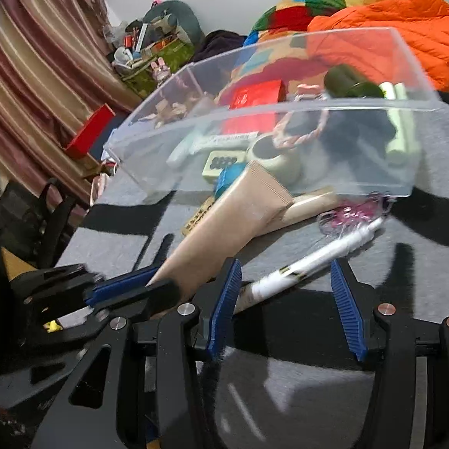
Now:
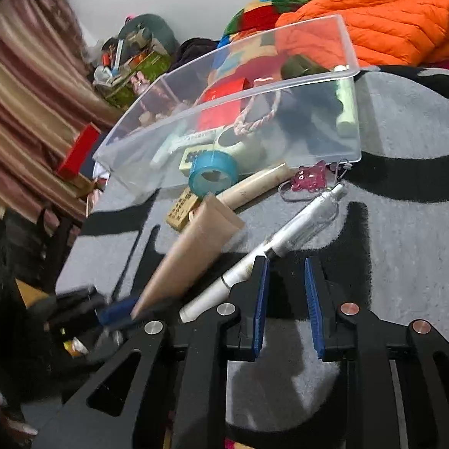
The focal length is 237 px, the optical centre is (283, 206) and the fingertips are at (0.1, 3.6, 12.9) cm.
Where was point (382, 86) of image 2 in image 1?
[432, 113]
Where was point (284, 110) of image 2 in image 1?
[330, 126]
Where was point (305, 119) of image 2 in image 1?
[351, 139]
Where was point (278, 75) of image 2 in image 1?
[321, 84]
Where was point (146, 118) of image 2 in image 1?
[163, 106]
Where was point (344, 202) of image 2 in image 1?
[392, 242]
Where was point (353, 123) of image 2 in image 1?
[406, 153]
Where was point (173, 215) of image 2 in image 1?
[190, 227]
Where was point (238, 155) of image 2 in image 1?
[275, 170]
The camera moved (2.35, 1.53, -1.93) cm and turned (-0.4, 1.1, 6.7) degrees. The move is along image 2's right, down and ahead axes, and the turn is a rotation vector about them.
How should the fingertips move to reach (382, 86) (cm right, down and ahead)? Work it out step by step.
Match in image 1: (432, 113)
Lens distortion: too large to triangulate
Depth by eye: about 19.1 cm
Right of the camera: about 9.5 cm
Down from the camera: about -11.5 cm
Offset = (right, down, depth) - fingertips = (9.5, -11.5, 19.1) - (0.1, 3.6, 12.9) = (9.4, -15.1, 6.2) cm
Between the fingers? no
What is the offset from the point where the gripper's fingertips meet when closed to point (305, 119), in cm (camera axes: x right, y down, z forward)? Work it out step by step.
Match in image 1: (351, 139)
Lens distortion: too large to triangulate
Depth by eye: about 13.6 cm
Right of the camera: about 1.4 cm
Down from the camera: about -5.2 cm
Offset = (right, down, depth) - fingertips = (1.4, -5.2, 13.6) - (0.1, 3.6, 12.9) = (1.3, -8.8, 0.7) cm
Between the fingers? no
